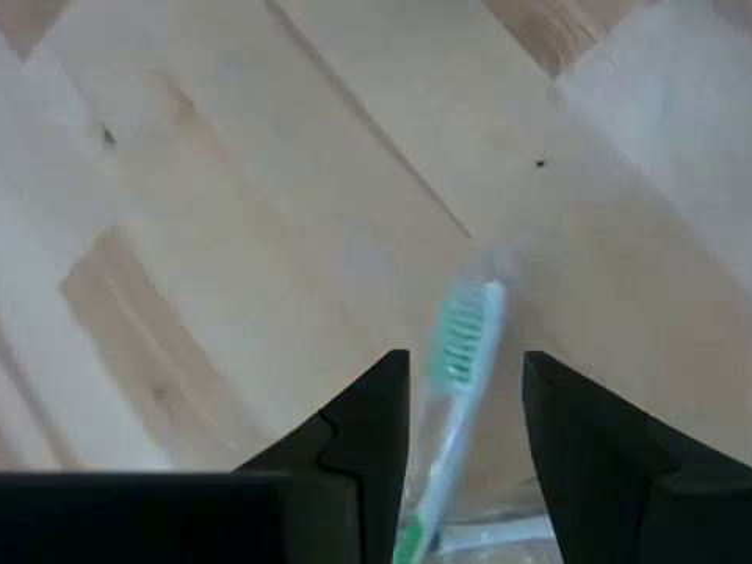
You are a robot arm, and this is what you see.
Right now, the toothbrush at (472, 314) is 3 cm from the gripper tips.
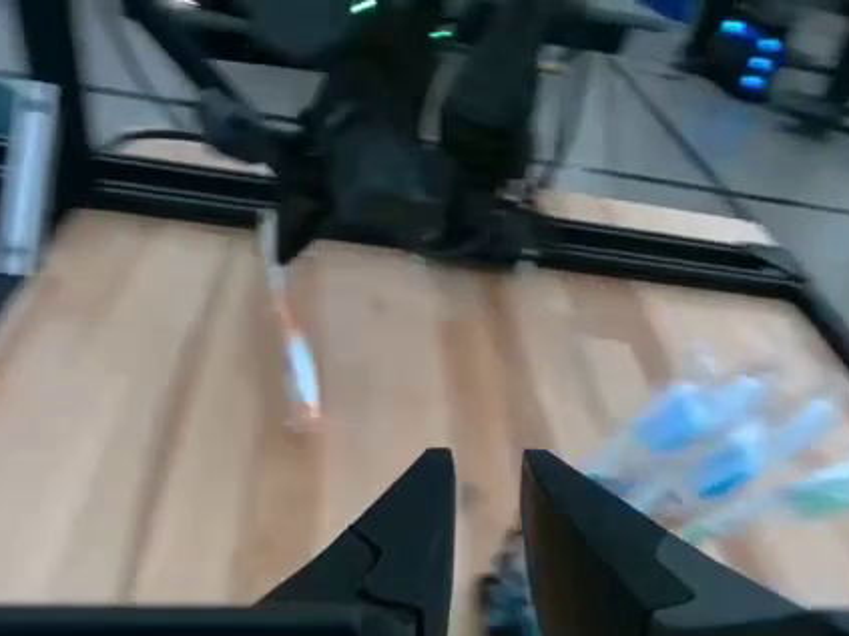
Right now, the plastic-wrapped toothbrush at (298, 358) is 39 cm from the gripper tips.
